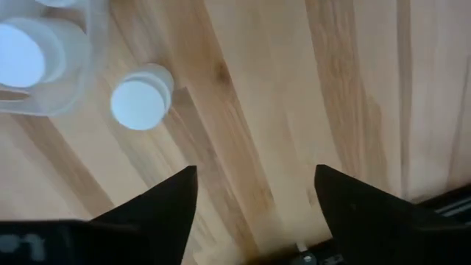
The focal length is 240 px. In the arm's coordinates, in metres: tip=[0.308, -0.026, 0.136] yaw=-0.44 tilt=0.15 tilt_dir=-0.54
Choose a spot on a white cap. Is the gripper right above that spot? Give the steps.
White cap: pixel (141, 96)
Where the gripper would land: (226, 103)
Gap right in the image ≈ -0.064 m
Gap up in the image ≈ 0.024 m
Image right, in the arm's axes = (cos(yaw), sin(yaw)) = (cos(-0.44), sin(-0.44)) = (0.905, -0.426)
Image up, in the arm's axes = (-sin(yaw), cos(yaw)) = (0.426, 0.905)
Move = gap right × image right + gap up × image up = -0.064 × (0.905, -0.426) + 0.024 × (0.426, 0.905) = (-0.048, 0.049) m
Target = tip + move = (0.308, -0.026) + (-0.048, 0.049) = (0.260, 0.023) m
Length of the move = √((-0.048)² + 0.049²) = 0.069 m
Lined up (within 0.02 m)? 0.069 ≥ 0.02, so no
